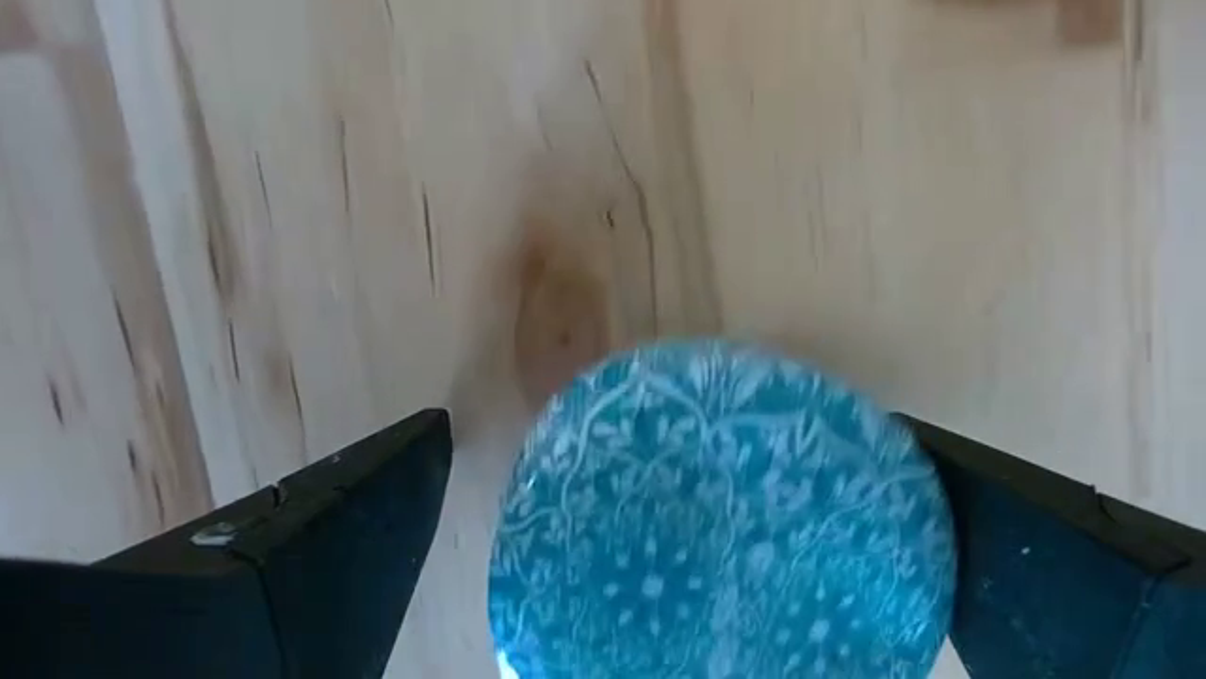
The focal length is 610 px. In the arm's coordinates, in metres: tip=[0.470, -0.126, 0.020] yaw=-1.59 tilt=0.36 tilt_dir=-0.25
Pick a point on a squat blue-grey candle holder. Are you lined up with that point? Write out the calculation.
Squat blue-grey candle holder: at (726, 519)
Spot straight below the gripper: (663, 451)
Gap right in the picture: about 0.002 m
Gap up in the picture: about -0.001 m
Picture right, in the arm's axes = (cos(yaw), sin(yaw)) = (cos(-1.59), sin(-1.59)) = (-0.019, -1.000)
Picture up, in the arm's axes = (-sin(yaw), cos(yaw)) = (1.000, -0.019)
Move = gap right * picture right + gap up * picture up = 0.002 * (-0.019, -1.000) + (-0.001) * (1.000, -0.019) = (-0.001, -0.002) m
Goal = tip + move = (0.470, -0.126) + (-0.001, -0.002) = (0.469, -0.128) m
Distance to move = sqrt((-0.001)^2 + (-0.002)^2) = 0.002 m
Lined up (within 0.02 m)? 0.002 < 0.02, so yes
